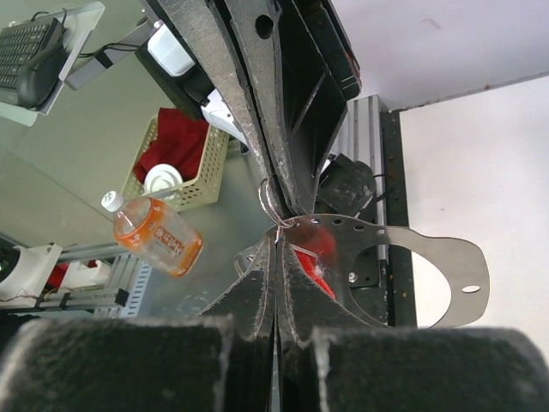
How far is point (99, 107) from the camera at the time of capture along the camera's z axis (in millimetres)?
1289

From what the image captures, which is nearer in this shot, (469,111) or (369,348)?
(369,348)

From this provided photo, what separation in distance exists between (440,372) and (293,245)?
0.12 m

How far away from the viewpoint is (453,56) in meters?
0.65

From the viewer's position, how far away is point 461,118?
0.62m

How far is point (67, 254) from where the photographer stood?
90.0cm

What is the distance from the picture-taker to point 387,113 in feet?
2.34

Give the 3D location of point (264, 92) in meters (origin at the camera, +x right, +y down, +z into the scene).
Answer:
(-0.004, -0.047, 0.153)

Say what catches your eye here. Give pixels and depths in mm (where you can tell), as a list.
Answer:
- red-headed key (308, 265)
- orange bottle (157, 236): 617 mm

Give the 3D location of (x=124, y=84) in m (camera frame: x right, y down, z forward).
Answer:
(-0.490, -0.397, 1.211)

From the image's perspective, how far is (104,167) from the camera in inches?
57.32

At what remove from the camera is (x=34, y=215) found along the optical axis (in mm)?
1763

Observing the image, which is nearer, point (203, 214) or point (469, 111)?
point (469, 111)

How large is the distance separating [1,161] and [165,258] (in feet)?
4.16

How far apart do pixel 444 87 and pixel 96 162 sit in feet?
4.16

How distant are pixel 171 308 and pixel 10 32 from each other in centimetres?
59.7

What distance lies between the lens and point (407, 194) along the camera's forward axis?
0.59m

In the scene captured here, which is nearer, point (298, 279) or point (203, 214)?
point (298, 279)
